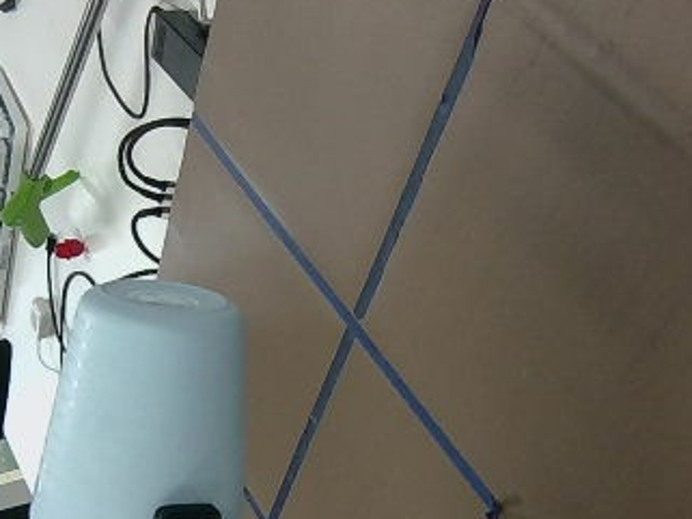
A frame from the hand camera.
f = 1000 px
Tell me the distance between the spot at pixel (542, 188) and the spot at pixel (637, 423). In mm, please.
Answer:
That's roughly 123 mm.
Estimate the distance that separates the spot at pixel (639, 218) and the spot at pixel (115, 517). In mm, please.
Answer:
Just about 274 mm.
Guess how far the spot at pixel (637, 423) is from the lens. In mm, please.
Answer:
About 487 mm.
